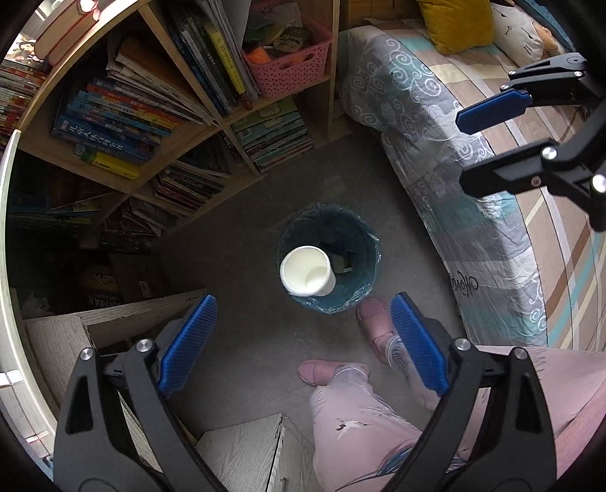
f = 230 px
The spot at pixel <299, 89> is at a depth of 0.473 metres.
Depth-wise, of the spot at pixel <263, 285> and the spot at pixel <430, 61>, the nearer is the spot at pixel <430, 61>.
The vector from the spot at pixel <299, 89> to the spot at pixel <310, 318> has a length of 0.703 metres.
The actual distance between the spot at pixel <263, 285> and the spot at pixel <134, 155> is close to 0.587 metres.
